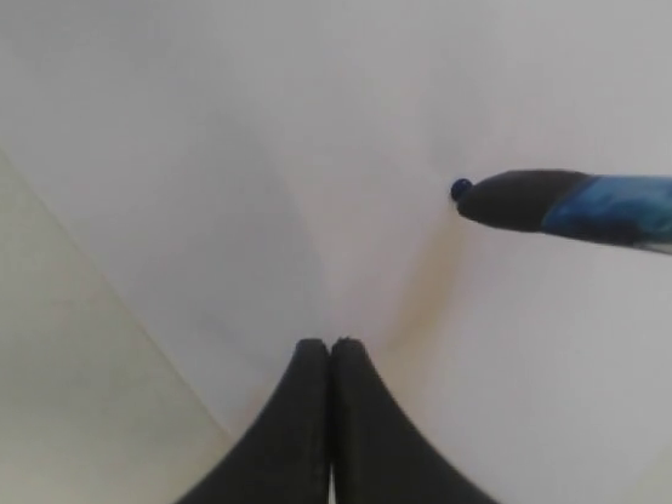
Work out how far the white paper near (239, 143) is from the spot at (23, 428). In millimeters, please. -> 67 mm
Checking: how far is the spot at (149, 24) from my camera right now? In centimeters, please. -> 10.9 cm
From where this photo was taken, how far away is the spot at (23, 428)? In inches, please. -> 4.4 in
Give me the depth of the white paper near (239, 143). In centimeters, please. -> 12.1 cm
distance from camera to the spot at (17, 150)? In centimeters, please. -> 10.3 cm
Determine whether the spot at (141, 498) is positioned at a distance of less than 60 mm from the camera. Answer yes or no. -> no
